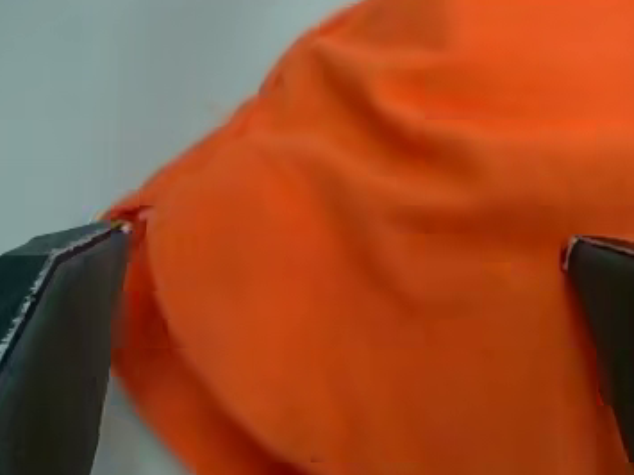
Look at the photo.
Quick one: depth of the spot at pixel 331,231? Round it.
About 10 centimeters

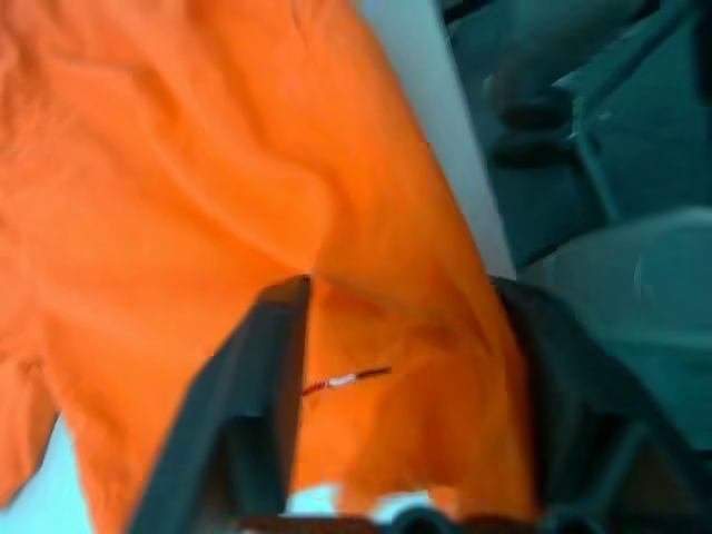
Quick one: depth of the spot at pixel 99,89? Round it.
About 21 centimeters

